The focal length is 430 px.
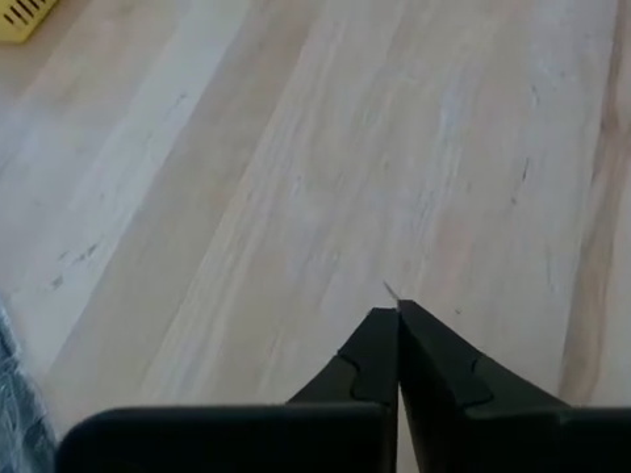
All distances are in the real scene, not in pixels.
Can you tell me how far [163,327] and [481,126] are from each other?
0.489 feet

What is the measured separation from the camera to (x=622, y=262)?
0.125m

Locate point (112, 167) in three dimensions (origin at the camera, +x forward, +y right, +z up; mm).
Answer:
(226, -103, 35)

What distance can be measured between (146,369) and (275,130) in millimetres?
115

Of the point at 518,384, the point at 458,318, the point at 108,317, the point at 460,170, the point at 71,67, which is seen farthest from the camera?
the point at 71,67

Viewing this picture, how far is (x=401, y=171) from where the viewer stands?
167 mm

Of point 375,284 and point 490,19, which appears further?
point 490,19

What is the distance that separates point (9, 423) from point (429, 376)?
0.599 ft

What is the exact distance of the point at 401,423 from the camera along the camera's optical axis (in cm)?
12.8

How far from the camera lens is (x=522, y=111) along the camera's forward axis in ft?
0.527

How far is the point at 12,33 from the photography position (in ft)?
1.013

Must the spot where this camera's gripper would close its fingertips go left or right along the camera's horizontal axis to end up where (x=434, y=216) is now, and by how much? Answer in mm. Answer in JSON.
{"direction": "right", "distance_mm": 24}

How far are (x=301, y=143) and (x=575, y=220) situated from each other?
114mm

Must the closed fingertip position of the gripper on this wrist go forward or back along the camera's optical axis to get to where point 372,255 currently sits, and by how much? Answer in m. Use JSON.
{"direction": "forward", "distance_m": 0.048}

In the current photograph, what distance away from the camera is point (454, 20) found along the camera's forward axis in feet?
0.635

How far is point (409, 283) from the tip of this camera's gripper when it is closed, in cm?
4.1

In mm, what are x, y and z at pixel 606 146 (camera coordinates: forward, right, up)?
(143, 104, 32)

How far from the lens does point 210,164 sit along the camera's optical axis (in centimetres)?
20.4

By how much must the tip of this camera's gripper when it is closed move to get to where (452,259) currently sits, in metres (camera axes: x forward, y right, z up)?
(0.037, 0.028, 0.012)

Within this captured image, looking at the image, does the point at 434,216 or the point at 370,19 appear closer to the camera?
the point at 434,216

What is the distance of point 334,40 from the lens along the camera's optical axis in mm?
214

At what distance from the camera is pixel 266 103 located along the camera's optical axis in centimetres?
21.0

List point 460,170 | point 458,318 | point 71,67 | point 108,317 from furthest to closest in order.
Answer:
point 71,67 → point 108,317 → point 460,170 → point 458,318

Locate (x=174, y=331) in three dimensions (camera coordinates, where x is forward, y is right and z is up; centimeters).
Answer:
(17.1, -5.5, -3.7)

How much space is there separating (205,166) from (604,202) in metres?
0.165

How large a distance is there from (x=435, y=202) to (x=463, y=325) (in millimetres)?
47

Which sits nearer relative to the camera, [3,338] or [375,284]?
[375,284]
